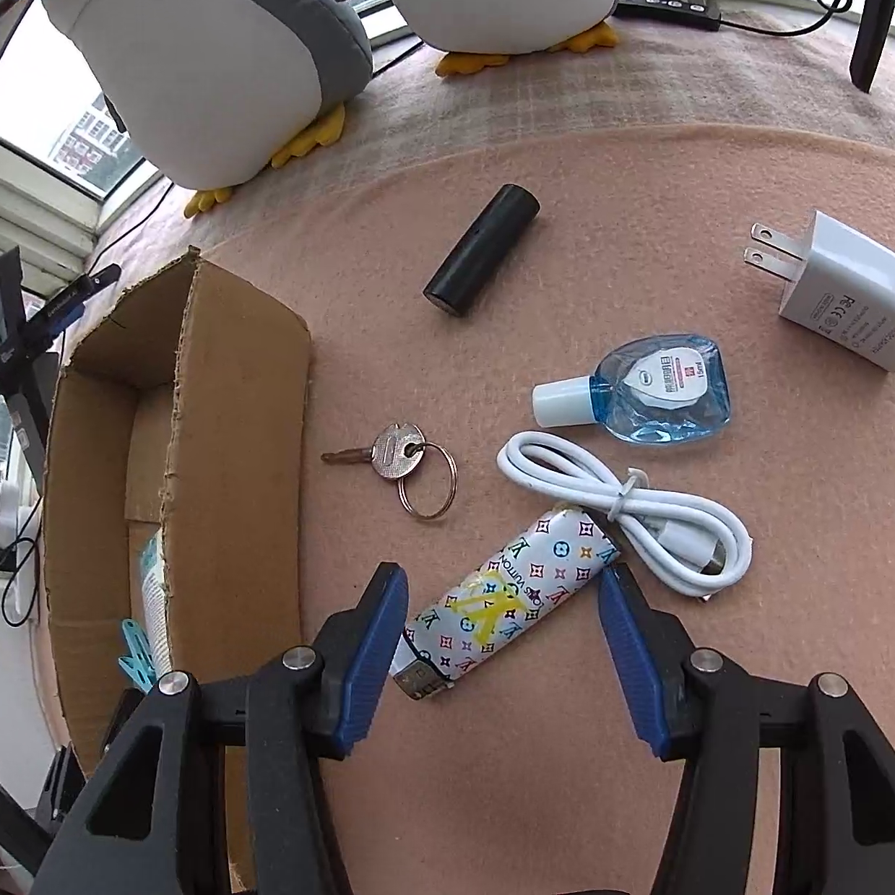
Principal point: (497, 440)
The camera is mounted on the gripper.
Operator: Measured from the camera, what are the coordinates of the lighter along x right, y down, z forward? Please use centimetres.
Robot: (1.6, 2.4, 11.5)
